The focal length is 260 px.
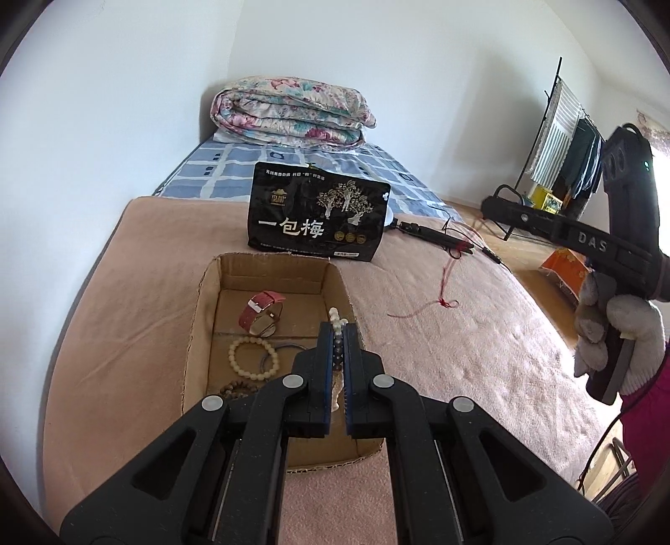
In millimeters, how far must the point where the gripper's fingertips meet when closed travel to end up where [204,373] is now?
192

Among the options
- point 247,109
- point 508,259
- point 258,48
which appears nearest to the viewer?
point 247,109

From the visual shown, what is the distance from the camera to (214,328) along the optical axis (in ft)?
0.960

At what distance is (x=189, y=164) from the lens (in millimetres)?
731

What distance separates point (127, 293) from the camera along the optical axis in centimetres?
28.7

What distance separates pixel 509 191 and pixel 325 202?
2110mm

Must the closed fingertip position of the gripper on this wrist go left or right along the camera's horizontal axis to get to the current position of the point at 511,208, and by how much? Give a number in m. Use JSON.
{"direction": "right", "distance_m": 0.128}

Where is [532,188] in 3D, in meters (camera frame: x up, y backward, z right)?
(0.689, -1.762, 1.778)

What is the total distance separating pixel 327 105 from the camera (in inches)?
37.66

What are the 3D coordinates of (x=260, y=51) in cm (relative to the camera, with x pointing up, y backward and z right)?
(123.3, -106.9, -43.8)

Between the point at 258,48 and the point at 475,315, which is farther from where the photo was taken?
the point at 258,48

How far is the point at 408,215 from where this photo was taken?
2.334ft

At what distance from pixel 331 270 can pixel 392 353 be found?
0.143m

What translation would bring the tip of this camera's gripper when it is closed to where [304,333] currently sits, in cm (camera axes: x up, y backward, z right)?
(-5.4, -19.5, -4.1)

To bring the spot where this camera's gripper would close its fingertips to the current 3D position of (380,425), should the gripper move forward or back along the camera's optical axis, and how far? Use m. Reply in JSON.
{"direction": "back", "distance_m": 0.064}

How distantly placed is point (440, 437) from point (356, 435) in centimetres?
2.7

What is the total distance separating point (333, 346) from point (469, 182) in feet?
7.637

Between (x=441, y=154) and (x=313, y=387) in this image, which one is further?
(x=441, y=154)

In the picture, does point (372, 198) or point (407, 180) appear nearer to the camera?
point (372, 198)

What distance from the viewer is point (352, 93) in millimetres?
976

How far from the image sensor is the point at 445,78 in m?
1.356

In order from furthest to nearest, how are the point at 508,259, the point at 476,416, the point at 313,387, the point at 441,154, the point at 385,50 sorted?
the point at 441,154, the point at 508,259, the point at 385,50, the point at 313,387, the point at 476,416

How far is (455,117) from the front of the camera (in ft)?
5.146

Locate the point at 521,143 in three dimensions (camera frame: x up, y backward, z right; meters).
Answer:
(1.135, -1.759, 1.743)

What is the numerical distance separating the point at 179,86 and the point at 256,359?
0.808 meters

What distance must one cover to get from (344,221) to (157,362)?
36.2 cm

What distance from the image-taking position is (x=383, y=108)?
1.472 m
